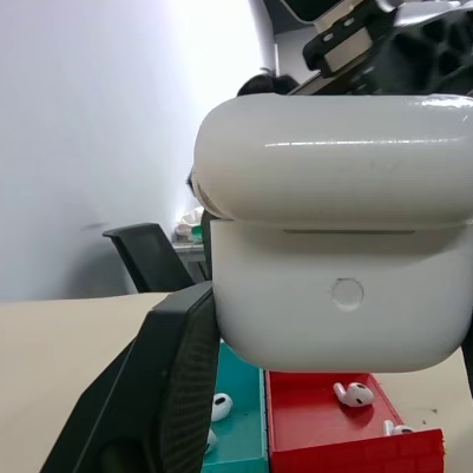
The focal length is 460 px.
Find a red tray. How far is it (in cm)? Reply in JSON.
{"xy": [336, 472], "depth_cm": 20.2}
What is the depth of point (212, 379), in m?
0.089
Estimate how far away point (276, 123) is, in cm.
7.3
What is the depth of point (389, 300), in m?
0.084
